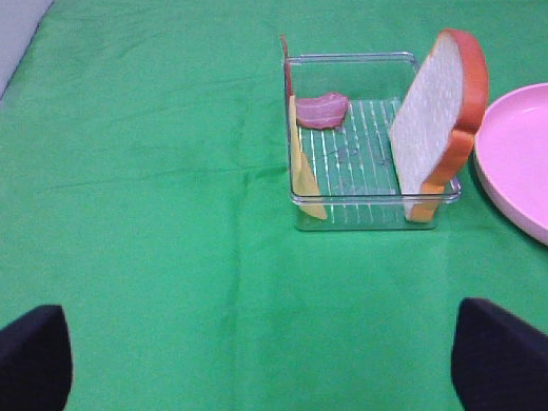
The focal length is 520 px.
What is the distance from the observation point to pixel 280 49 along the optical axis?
61.6 cm

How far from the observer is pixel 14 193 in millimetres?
472

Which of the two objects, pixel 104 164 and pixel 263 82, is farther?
pixel 263 82

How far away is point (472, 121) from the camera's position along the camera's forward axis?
37.0 cm

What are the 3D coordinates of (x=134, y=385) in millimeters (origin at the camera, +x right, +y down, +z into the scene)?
(-97, 125, 362)

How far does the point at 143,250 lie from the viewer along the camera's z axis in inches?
17.04

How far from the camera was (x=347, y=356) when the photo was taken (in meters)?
0.375

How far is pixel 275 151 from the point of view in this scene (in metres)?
0.506

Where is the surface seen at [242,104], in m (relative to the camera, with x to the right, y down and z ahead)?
(-0.033, -0.107, 0.551)

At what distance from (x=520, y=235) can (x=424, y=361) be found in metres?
0.149

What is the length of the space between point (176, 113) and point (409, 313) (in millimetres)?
308

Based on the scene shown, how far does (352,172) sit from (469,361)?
381 mm

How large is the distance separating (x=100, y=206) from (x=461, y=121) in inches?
12.08

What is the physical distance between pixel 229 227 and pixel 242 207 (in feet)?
0.082

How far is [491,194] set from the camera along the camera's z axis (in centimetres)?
45.7

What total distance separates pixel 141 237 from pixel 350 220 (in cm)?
17.7

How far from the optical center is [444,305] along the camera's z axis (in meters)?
0.402

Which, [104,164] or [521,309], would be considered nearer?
[521,309]

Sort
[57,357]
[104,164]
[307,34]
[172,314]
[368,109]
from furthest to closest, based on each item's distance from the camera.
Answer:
[307,34] > [368,109] > [104,164] > [172,314] > [57,357]

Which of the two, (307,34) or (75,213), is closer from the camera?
(75,213)

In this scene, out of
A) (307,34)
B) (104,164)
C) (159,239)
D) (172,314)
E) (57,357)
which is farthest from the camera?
(307,34)

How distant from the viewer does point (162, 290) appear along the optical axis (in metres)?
0.408

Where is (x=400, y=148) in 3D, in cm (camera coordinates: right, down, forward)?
(11.4, -5.2, 47.3)
